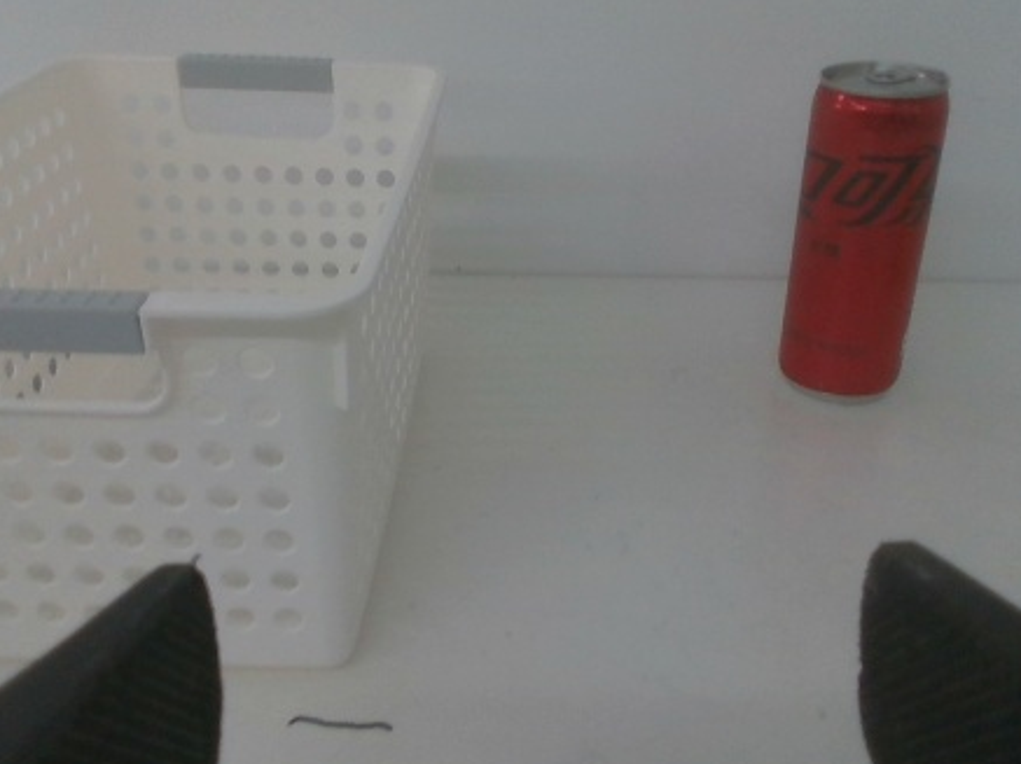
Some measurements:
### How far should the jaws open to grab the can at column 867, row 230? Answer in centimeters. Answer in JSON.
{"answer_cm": 5.3}

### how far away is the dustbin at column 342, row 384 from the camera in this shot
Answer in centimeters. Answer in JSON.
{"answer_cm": 28.6}

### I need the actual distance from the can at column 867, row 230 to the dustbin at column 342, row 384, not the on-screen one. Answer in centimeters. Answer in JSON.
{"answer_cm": 26.8}

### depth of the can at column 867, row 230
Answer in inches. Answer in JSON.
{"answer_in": 17.9}

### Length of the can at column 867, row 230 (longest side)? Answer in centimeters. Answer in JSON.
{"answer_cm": 15.1}

